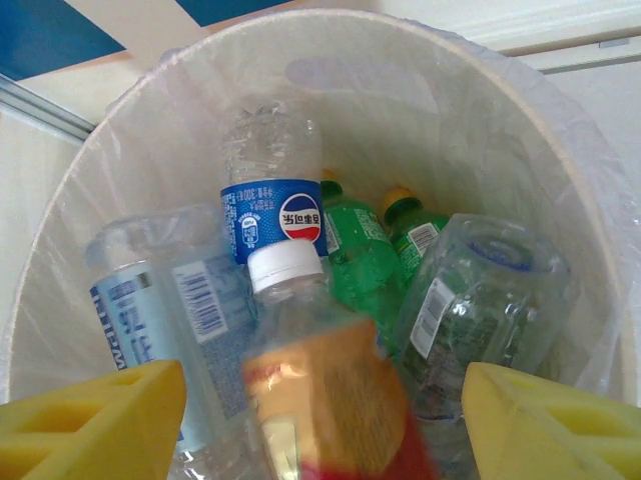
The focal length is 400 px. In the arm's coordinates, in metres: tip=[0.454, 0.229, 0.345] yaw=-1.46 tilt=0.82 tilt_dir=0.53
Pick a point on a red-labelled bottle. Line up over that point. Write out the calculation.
Red-labelled bottle: at (331, 390)
Going straight down, the gripper lands at: (384, 369)
Gap right in the image ~ -0.014 m
Gap up in the image ~ -0.007 m
Image right, in the arm's axes = (cos(yaw), sin(yaw)) = (cos(-1.46), sin(-1.46)) = (0.111, -0.994)
Image up, in the arm's axes = (-sin(yaw), cos(yaw)) = (0.994, 0.111)
Move = gap right * image right + gap up * image up = -0.014 * (0.111, -0.994) + (-0.007) * (0.994, 0.111) = (-0.009, 0.013) m
Goal = tip + move = (0.454, 0.229) + (-0.009, 0.013) = (0.445, 0.242) m
Distance to move = sqrt((-0.009)**2 + 0.013**2) = 0.016 m
Lined up already (within 0.02 m)? 0.016 < 0.02, so yes
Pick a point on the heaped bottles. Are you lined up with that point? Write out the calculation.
Heaped bottles: at (270, 214)
Going straight down, the gripper lands at: (384, 369)
Gap right in the image ~ -0.058 m
Gap up in the image ~ 0.071 m
Image right, in the arm's axes = (cos(yaw), sin(yaw)) = (cos(-1.46), sin(-1.46)) = (0.111, -0.994)
Image up, in the arm's axes = (-sin(yaw), cos(yaw)) = (0.994, 0.111)
Move = gap right * image right + gap up * image up = -0.058 * (0.111, -0.994) + 0.071 * (0.994, 0.111) = (0.064, 0.066) m
Goal = tip + move = (0.454, 0.229) + (0.064, 0.066) = (0.518, 0.295) m
Distance to move = sqrt(0.064**2 + 0.066**2) = 0.092 m
Lined up (within 0.02 m)? 0.092 >= 0.02, so no
